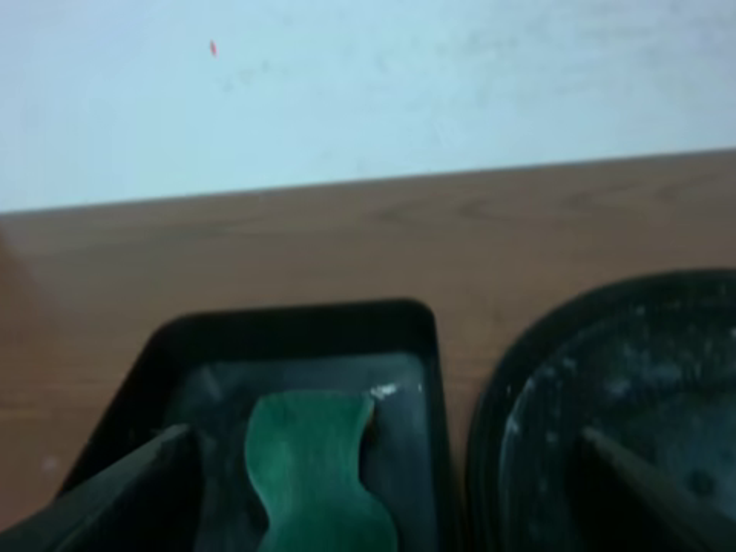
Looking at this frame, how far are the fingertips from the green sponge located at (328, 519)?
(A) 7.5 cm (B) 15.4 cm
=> B
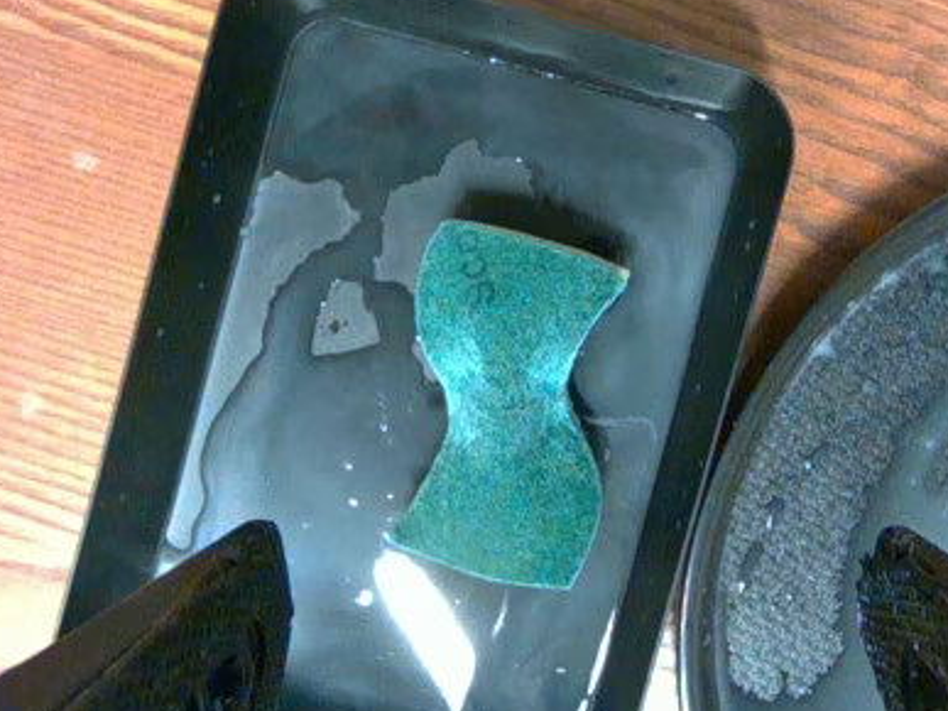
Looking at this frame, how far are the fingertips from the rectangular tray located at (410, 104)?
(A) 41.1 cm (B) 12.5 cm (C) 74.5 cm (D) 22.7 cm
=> D
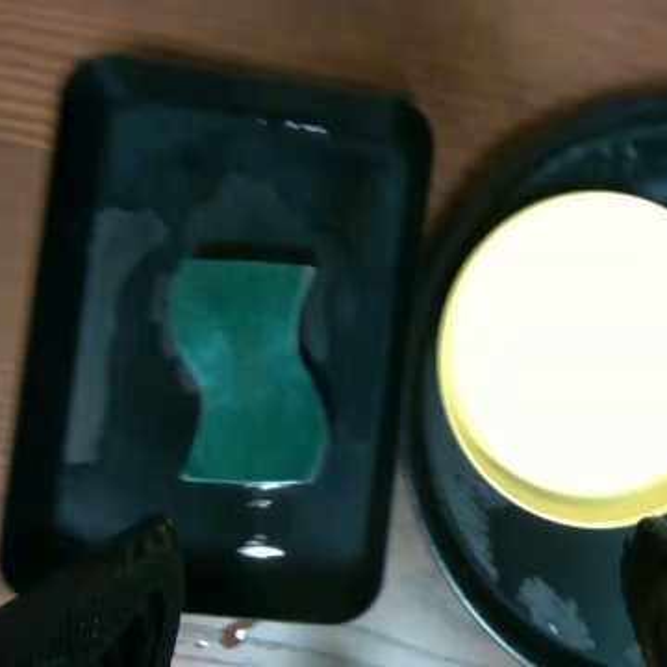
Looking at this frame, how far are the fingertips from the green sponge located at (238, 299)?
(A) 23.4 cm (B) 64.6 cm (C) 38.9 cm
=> A
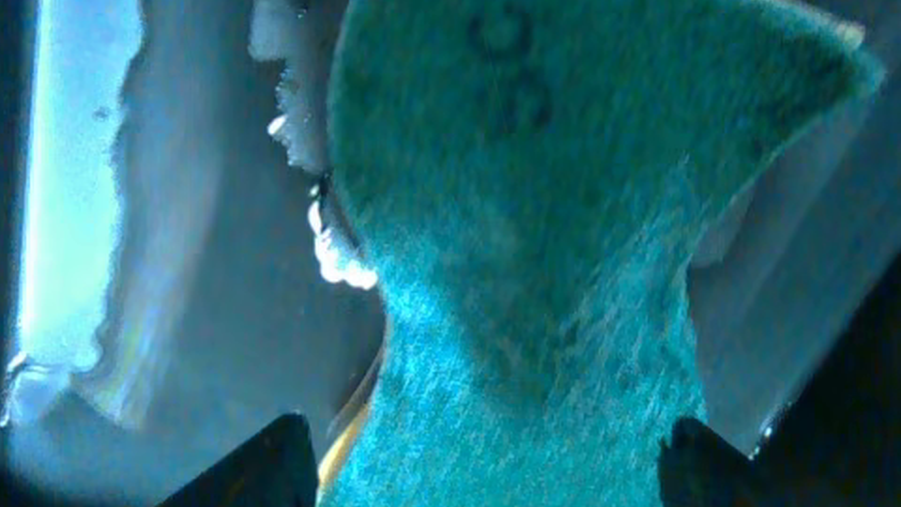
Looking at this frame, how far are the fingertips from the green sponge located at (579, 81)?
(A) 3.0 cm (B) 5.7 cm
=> B
